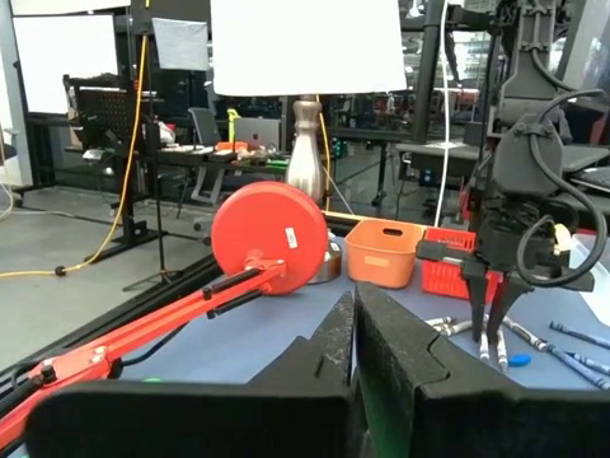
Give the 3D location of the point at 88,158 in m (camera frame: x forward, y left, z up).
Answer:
(2.301, 1.213, 0.394)

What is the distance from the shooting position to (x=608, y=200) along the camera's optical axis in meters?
0.927

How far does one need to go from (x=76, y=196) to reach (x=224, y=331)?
4220 mm

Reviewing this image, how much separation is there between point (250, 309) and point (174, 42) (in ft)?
9.377

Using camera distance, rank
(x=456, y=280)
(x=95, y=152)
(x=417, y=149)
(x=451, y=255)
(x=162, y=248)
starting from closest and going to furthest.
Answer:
(x=451, y=255) < (x=456, y=280) < (x=417, y=149) < (x=95, y=152) < (x=162, y=248)

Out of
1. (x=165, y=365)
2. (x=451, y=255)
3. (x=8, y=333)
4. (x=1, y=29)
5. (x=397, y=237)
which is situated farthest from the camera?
(x=1, y=29)

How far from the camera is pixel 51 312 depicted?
80.79 inches

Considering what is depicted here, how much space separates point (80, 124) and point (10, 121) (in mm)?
2266

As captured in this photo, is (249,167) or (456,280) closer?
(456,280)

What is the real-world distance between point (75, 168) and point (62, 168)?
0.140 m

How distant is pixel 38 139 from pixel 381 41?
433.1 centimetres

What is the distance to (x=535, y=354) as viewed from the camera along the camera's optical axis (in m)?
0.437

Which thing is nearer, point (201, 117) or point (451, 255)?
point (451, 255)

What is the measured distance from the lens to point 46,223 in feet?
10.909

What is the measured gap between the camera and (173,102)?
3.151 m

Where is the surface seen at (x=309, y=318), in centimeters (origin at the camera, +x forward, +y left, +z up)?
(49.3, -0.5, -10.7)

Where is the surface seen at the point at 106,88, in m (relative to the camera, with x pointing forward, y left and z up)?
(2.117, 1.024, 0.722)

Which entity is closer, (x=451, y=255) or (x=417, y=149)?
(x=451, y=255)

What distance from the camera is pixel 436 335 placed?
0.247ft

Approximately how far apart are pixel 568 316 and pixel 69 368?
0.559 meters

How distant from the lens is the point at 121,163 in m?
2.441

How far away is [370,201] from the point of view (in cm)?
341.8

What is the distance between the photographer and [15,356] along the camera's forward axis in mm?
1691
